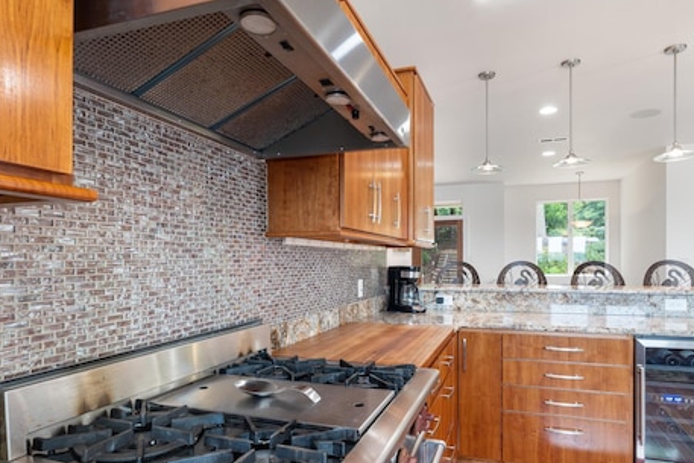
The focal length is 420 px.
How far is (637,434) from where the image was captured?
2190 mm

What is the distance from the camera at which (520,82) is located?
10.8ft

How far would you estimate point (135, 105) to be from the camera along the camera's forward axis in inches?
45.4

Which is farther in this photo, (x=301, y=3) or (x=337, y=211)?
(x=337, y=211)

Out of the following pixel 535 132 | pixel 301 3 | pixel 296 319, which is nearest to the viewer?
pixel 301 3

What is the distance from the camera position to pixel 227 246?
1567 millimetres

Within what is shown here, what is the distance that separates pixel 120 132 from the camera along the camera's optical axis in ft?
3.84

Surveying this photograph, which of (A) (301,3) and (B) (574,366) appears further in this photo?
(B) (574,366)

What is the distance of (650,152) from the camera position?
5504 millimetres

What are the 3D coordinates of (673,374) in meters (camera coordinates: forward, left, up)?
(2.15, -1.79, -0.78)

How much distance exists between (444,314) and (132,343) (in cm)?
220

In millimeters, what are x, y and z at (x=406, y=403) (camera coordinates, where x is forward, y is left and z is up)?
(1134, -167, -481)

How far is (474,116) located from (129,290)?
12.3 feet

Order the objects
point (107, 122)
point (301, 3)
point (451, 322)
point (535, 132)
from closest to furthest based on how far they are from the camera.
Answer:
point (301, 3) → point (107, 122) → point (451, 322) → point (535, 132)

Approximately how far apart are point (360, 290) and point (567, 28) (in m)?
2.09

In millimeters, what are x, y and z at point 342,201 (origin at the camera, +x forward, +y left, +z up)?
(1642, 14, 116)

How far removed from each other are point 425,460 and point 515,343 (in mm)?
1313

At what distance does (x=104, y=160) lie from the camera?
1.13 meters

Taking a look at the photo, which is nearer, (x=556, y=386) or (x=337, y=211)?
(x=337, y=211)

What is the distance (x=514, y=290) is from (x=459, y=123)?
205 centimetres

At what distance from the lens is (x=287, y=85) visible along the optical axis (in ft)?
4.08

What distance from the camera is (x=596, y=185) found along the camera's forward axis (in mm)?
7995

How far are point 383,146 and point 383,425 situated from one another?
93 cm
